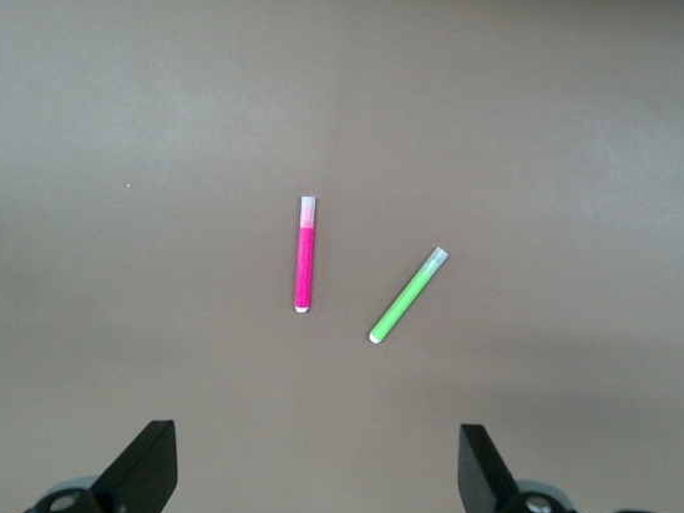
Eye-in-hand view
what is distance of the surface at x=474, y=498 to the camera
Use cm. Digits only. 12.9
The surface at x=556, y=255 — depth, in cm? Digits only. 54.2
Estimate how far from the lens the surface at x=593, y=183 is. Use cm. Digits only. 53.1
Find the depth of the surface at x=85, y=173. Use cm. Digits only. 56.8
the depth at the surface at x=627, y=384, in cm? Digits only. 55.2
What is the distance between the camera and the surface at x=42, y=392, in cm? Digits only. 60.0
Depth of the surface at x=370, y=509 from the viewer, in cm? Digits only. 59.0
